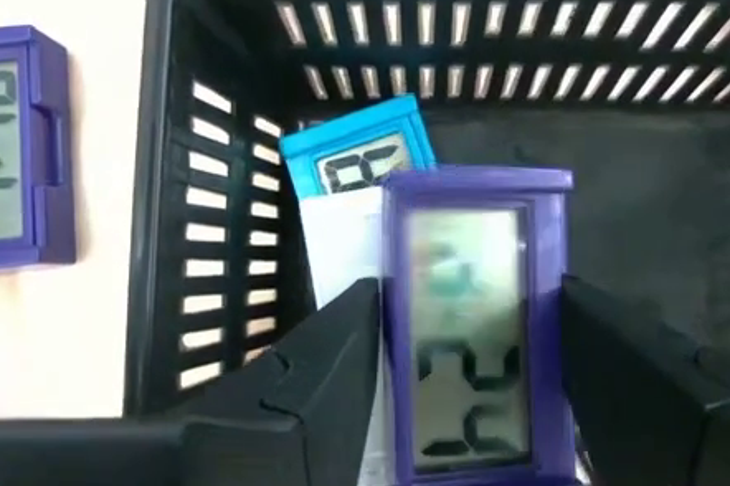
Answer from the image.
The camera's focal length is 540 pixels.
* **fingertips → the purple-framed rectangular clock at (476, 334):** 0.4 in.
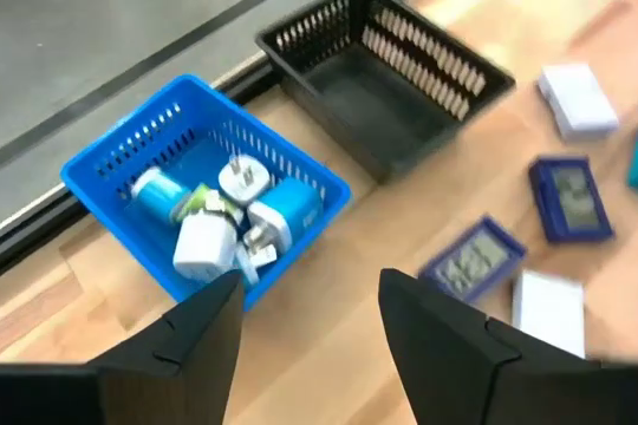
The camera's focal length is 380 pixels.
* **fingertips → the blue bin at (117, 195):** 8.3 in.
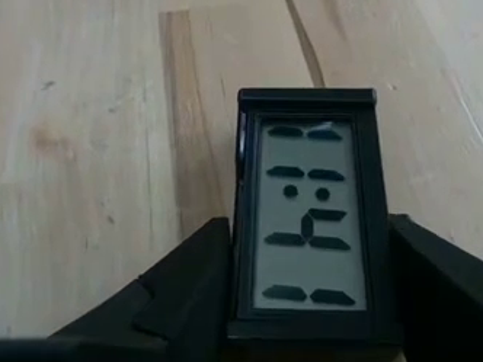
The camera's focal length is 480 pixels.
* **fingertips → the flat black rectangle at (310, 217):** 0.4 in.
